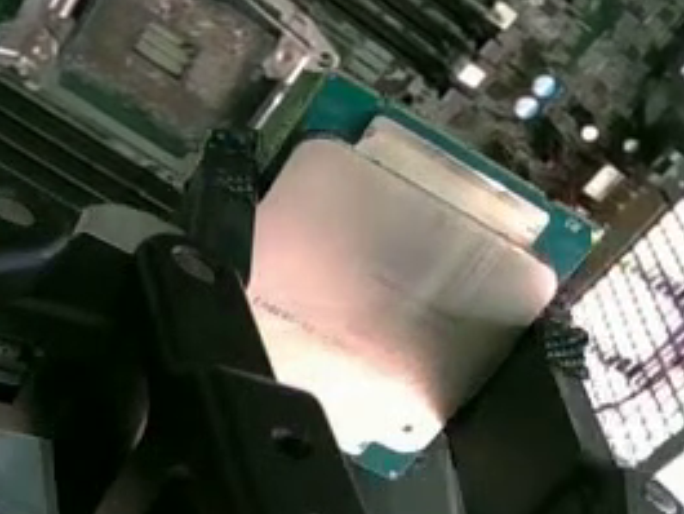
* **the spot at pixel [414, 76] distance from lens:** 36.3 cm
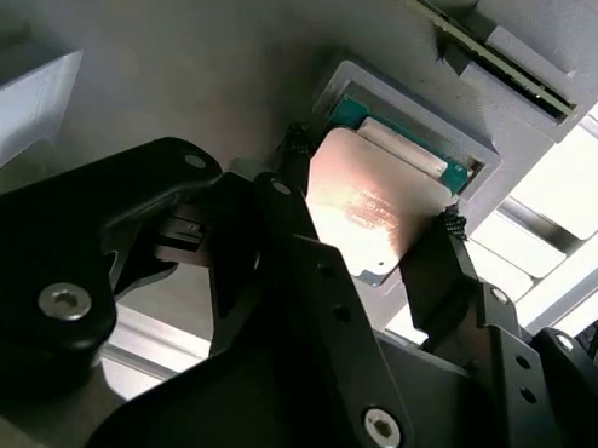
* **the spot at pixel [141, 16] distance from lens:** 14.1 cm
